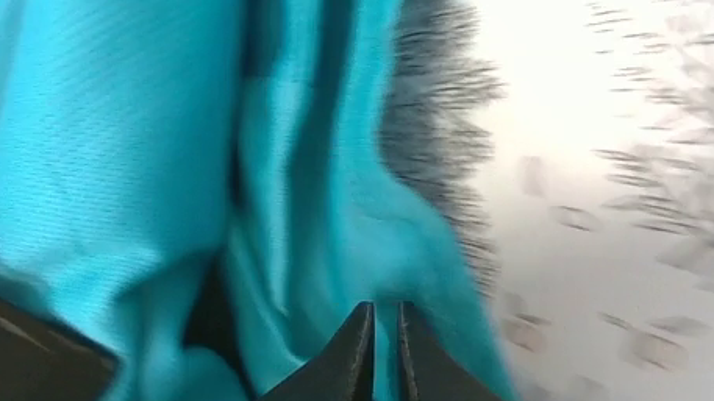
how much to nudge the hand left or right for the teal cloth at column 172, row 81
45 mm to the left
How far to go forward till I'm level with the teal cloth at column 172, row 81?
27 mm
